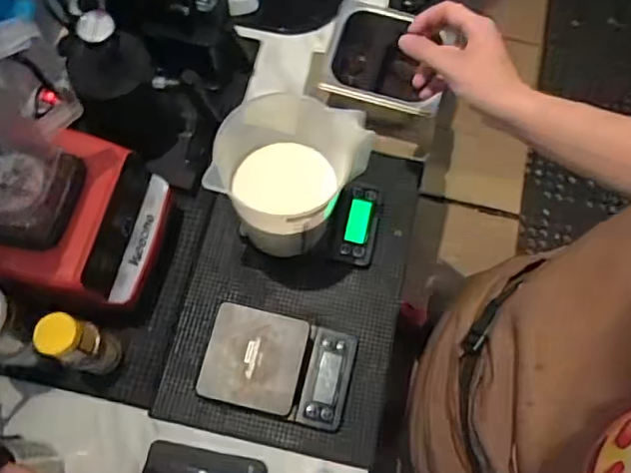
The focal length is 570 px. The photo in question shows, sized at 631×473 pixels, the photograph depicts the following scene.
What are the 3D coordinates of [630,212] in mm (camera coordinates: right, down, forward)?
(217, -17, 392)

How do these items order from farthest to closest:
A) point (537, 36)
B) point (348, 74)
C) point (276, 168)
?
point (537, 36), point (348, 74), point (276, 168)

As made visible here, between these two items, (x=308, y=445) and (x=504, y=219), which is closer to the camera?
(x=308, y=445)

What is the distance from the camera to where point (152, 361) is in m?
0.768

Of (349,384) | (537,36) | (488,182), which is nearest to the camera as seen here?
(349,384)

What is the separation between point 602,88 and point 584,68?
0.281 ft

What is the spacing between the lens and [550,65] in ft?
6.014

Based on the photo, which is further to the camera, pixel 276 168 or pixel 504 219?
pixel 504 219

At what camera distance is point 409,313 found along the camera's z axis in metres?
1.490

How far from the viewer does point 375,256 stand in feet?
2.677

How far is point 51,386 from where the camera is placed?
746 mm

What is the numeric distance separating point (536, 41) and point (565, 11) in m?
0.117

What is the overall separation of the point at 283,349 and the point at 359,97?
0.363 meters

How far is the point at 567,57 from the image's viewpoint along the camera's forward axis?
1827 mm

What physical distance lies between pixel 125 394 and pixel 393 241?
102.4 cm

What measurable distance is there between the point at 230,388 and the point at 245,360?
0.039 m

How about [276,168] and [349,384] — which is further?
[349,384]

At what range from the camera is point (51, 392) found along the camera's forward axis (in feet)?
2.464

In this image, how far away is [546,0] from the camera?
1822 millimetres

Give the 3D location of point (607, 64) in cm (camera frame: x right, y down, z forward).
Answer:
(92.5, -54.6, 180.1)

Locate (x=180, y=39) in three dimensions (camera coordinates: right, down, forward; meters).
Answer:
(-0.183, -0.267, 0.769)

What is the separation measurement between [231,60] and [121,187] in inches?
10.71

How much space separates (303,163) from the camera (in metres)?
0.686
